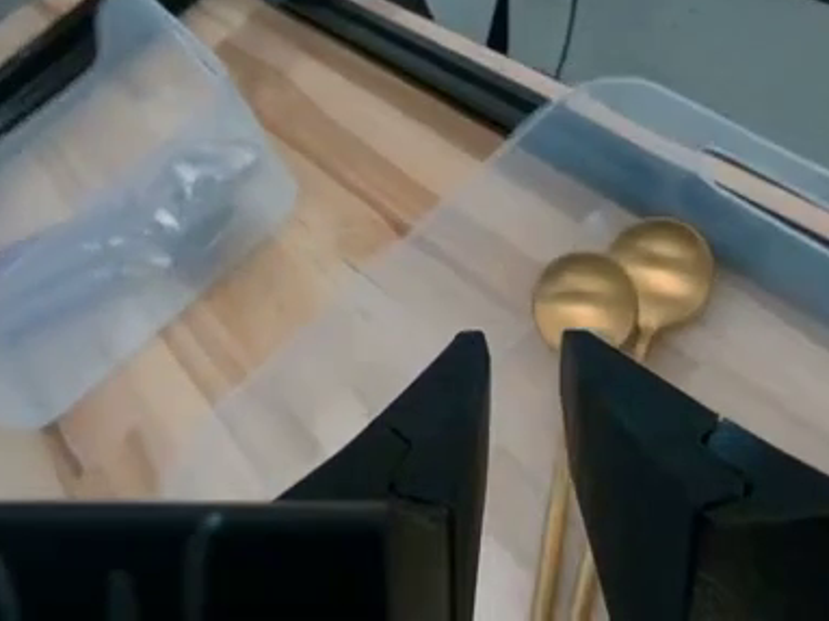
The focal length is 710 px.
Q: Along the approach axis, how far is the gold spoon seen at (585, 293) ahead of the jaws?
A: about 13.2 cm
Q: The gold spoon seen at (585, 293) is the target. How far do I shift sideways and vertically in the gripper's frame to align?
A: 3.1 cm to the right, then 5.2 cm down
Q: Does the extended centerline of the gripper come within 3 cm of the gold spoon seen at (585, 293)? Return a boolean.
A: false
